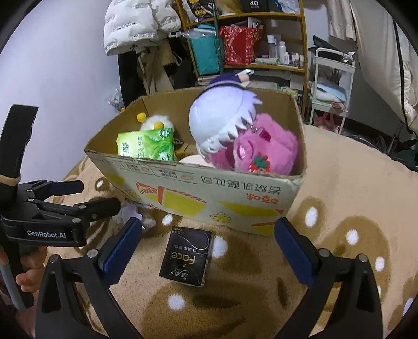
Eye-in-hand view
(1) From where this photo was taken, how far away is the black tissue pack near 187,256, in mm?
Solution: 149 mm.
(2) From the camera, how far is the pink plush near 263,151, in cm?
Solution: 10.0 cm.
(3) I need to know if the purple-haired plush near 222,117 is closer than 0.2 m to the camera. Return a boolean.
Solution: True
